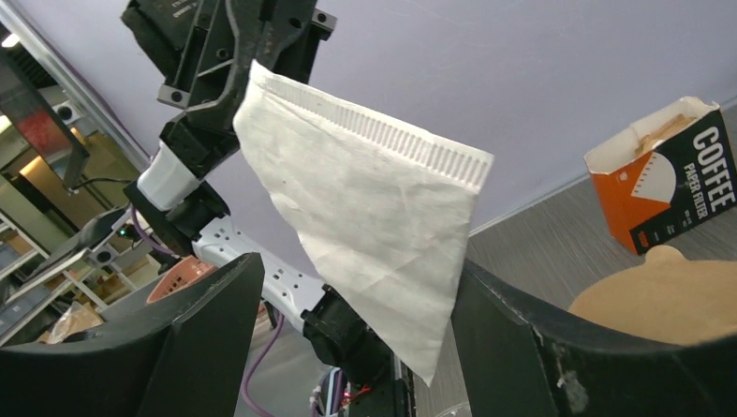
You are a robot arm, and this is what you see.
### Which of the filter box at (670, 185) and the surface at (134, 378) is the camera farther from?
filter box at (670, 185)

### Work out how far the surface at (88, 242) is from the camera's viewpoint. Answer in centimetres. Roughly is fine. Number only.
68

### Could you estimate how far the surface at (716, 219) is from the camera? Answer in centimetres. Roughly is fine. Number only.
48

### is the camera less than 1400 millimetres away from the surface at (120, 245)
Yep.

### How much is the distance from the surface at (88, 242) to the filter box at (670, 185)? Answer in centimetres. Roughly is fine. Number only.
85

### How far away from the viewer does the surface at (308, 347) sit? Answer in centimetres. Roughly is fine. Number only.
75

